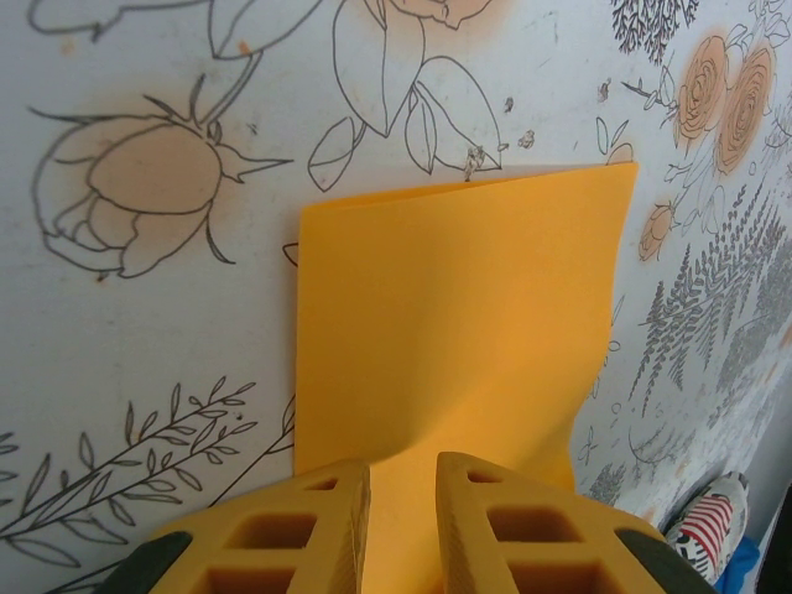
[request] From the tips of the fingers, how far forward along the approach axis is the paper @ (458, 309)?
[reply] 0.013 metres
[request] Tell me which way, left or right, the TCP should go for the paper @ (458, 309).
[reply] right
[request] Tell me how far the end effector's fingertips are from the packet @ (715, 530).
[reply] 0.347 metres
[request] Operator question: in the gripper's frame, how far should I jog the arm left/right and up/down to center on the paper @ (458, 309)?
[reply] right: 0.011 metres, up: 0.030 metres
